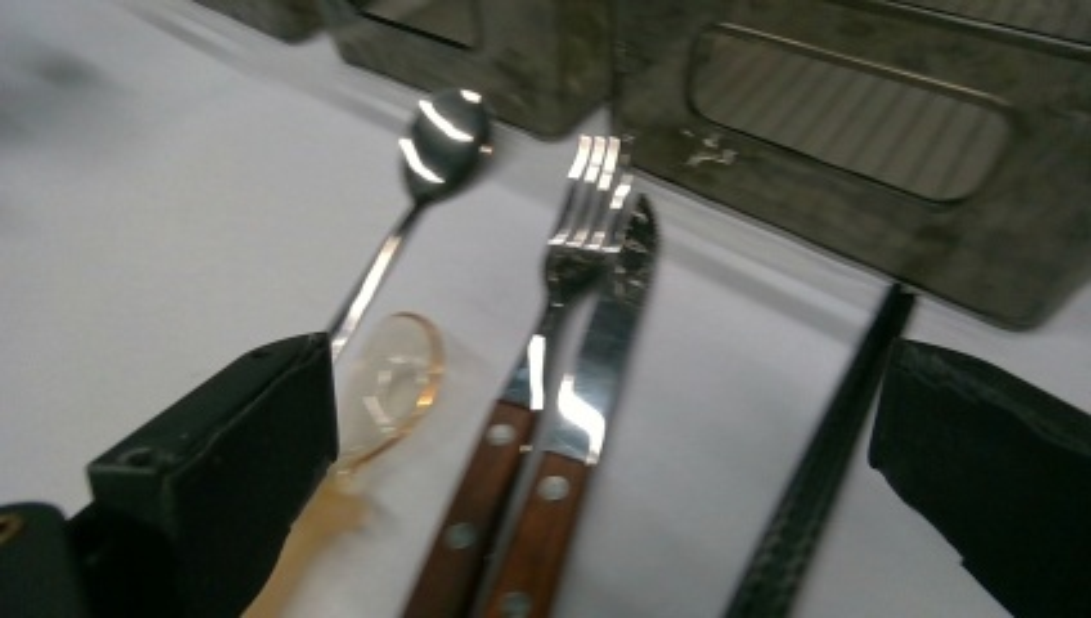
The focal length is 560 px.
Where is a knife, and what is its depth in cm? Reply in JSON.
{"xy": [521, 593], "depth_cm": 12.1}
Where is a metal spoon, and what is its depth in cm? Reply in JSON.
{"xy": [443, 145], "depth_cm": 21.4}
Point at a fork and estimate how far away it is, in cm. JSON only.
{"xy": [580, 248], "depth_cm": 18.8}
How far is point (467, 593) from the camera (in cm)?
12.4
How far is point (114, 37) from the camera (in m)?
0.341
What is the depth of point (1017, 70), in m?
0.119
